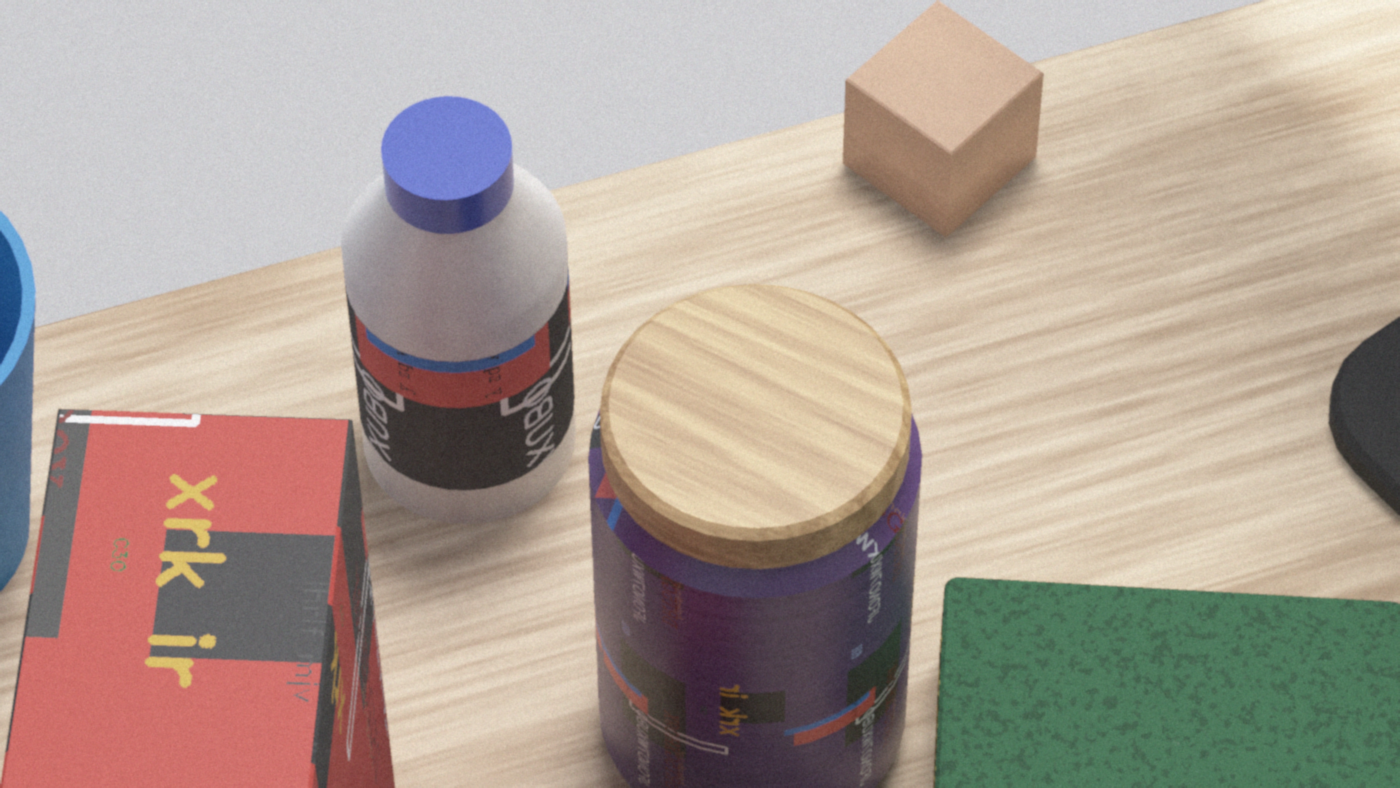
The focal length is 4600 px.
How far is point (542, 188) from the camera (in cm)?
108.1
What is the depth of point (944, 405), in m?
1.149
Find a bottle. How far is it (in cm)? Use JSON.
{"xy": [460, 319], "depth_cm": 106.2}
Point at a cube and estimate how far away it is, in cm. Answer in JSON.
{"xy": [942, 118], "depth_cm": 115.6}
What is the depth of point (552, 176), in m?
2.074
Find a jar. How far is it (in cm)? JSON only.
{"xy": [754, 545], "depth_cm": 97.4}
